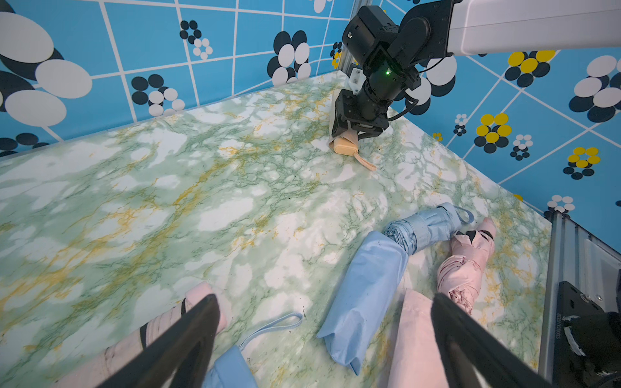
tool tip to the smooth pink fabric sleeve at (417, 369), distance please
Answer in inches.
9.2 in.
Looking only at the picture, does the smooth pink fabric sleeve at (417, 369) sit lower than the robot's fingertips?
Yes.
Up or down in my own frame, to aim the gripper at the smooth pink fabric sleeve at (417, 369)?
Down.
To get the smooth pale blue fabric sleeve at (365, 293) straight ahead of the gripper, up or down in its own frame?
Down.
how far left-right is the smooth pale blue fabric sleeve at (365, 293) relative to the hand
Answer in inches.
Right 2.2 in.
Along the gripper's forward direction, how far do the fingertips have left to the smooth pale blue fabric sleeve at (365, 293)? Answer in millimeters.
121 mm.
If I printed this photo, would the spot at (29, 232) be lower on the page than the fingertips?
No.
